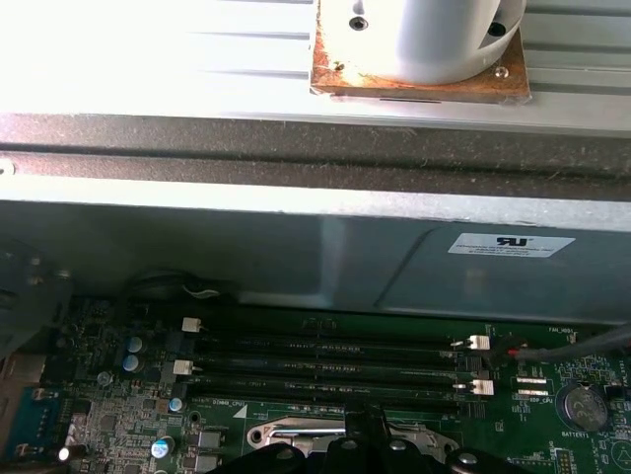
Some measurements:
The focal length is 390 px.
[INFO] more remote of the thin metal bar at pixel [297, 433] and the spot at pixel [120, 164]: the thin metal bar at pixel [297, 433]
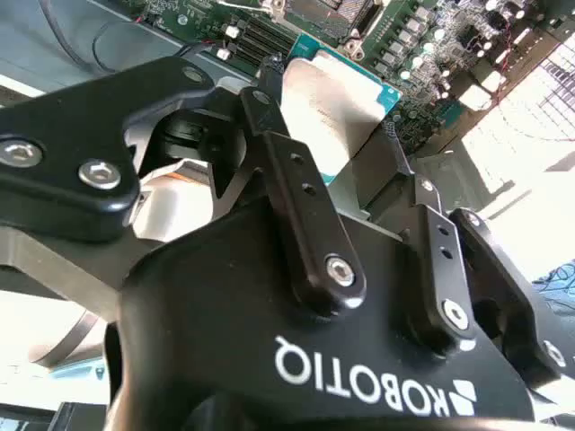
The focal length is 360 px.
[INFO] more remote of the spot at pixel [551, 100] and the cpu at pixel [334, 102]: the spot at pixel [551, 100]
